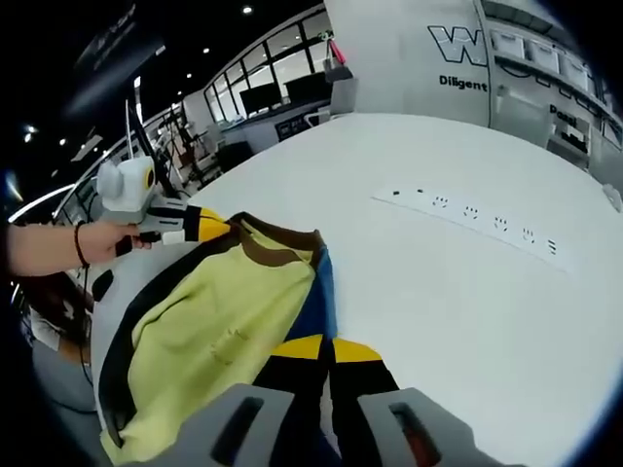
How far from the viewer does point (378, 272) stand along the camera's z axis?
6.84 inches

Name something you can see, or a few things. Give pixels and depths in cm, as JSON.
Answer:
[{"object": "power strip", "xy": [472, 219], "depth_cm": 19.1}]

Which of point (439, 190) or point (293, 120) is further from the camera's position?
point (293, 120)

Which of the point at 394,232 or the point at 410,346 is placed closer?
the point at 410,346

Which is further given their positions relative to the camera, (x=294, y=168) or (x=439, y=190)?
(x=294, y=168)

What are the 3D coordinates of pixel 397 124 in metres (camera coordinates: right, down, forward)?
(0.233, -0.378, 0.538)

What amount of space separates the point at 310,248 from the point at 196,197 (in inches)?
16.71

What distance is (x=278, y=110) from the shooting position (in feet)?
6.46

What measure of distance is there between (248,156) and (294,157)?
206.0cm

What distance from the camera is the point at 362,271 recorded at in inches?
7.04

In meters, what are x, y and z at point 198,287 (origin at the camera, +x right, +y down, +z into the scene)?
(-0.123, 0.043, 0.170)

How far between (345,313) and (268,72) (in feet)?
15.68

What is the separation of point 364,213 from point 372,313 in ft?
0.42

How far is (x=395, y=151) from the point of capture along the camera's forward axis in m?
0.36

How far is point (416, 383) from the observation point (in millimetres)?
101

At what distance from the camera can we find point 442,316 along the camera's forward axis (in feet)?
0.43

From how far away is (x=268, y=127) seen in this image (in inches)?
68.55

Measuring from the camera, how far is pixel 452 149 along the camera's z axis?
339mm
